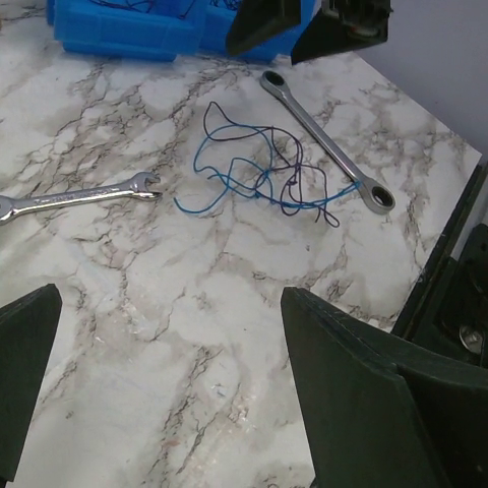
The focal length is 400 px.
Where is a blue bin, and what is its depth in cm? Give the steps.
Position in the image: (90, 27)
Edge pixels: (55, 30), (202, 30)
Apparent span = 202 - 55 = 147 px
Real span: about 15.1 cm
Distance = focal length * real span / apparent span = 400 * 15.1 / 147 = 41.1 cm
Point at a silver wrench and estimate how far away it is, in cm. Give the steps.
Position in the image: (377, 197)
Edge pixels: (262, 76), (389, 210)
Apparent span = sqrt((389 - 262)^2 + (210 - 76)^2) = 185 px
Real span: about 22.6 cm
Distance = focal length * real span / apparent span = 400 * 22.6 / 185 = 48.9 cm
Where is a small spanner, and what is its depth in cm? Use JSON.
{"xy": [131, 188], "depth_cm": 34.8}
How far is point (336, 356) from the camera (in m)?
0.098
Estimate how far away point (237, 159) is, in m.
0.418
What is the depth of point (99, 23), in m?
0.384
